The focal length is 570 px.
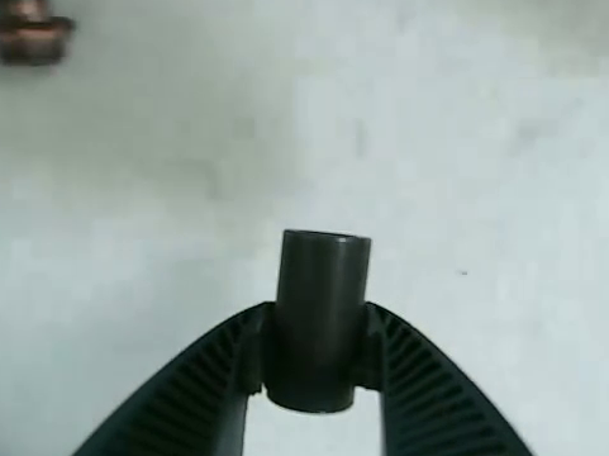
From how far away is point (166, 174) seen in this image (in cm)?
15.6

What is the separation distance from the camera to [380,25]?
0.15 m

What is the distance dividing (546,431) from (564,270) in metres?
0.06

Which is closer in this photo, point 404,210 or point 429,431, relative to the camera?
point 429,431

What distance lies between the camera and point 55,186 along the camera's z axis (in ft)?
0.51

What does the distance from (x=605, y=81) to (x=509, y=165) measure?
0.03 meters

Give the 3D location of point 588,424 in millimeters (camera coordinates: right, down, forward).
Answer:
(92, 64, 182)

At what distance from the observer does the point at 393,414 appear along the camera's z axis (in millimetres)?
91

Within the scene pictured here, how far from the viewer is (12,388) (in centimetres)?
17.1

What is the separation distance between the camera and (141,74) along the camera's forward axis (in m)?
0.15

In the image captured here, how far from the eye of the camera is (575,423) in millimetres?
182

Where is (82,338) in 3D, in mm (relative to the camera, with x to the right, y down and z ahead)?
(-64, 32, 168)

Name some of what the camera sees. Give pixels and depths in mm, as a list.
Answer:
- sleeve [326,272]: 115 mm

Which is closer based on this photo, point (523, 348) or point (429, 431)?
point (429, 431)

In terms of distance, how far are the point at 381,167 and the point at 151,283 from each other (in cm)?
7.3

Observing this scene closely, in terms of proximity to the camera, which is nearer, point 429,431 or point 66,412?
point 429,431

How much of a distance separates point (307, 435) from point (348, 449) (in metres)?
0.01

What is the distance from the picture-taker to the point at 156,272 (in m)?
0.16
